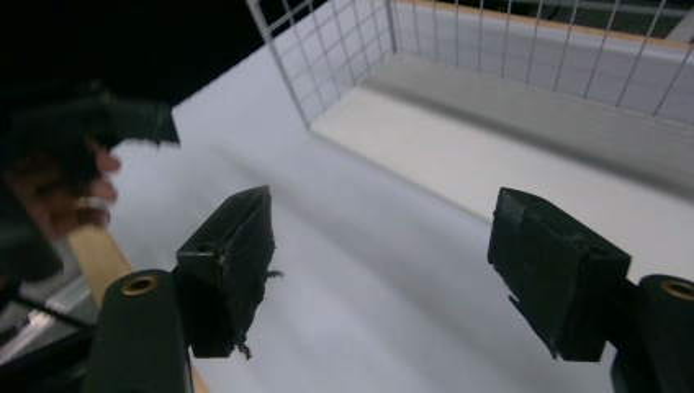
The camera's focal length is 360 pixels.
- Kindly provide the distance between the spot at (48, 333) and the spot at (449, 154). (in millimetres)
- 1392 millimetres
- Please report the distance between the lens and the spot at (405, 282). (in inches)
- 10.3 inches
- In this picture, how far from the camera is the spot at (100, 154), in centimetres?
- 22.4 centimetres
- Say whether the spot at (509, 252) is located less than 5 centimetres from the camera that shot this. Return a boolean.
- False
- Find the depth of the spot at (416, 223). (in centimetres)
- 29.2 centimetres
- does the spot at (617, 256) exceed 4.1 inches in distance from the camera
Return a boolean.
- False
